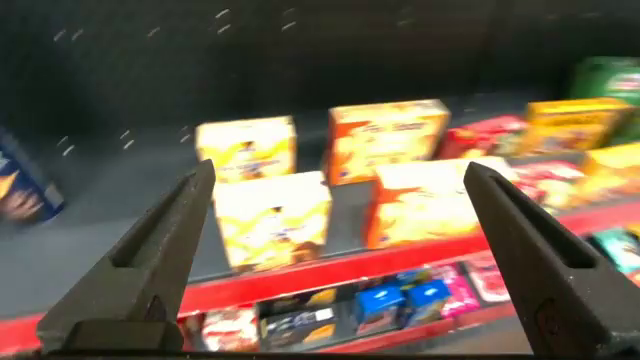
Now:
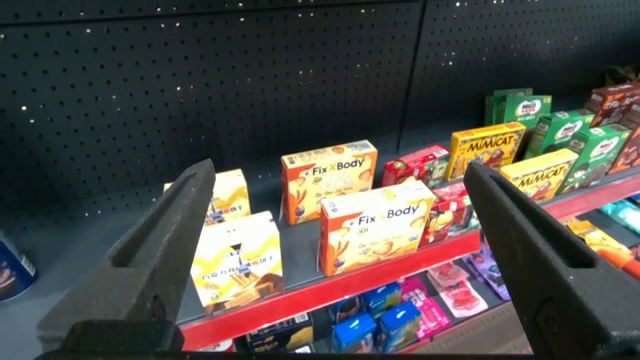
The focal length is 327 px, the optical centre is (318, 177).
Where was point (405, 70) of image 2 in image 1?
[490, 19]
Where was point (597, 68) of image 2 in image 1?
out of view
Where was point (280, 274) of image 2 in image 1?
[320, 243]
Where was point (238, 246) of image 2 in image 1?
[278, 209]
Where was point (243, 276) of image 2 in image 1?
[280, 241]
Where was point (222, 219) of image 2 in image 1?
[260, 174]
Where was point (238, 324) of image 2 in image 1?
[265, 288]
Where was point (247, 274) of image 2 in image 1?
[284, 239]
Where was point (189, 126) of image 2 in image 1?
[230, 60]
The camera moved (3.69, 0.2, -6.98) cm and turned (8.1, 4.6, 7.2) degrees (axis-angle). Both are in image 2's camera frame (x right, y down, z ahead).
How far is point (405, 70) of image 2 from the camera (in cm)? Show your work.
Match in image 1: (490, 19)
Lens distortion: small
With the camera's turn undone = (490, 19) rotated by (-8.1, -4.6, -7.2) degrees = (433, 60)
Disparity in x = 433 - 405 = 28 px
Pixels from centre = 433 - 318 = 115 px
Depth = (focal length * move right - pixels from centre * move ahead) / disparity = (327 * 3.69 - 115 * (-6.98)) / 28 = (1206.63 - (-802.7)) / 28 = 2009.33 / 28 = 71.8 cm
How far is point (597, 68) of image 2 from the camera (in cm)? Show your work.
Match in image 1: out of view, so can't triangulate
Depth ≈ 94.8 cm
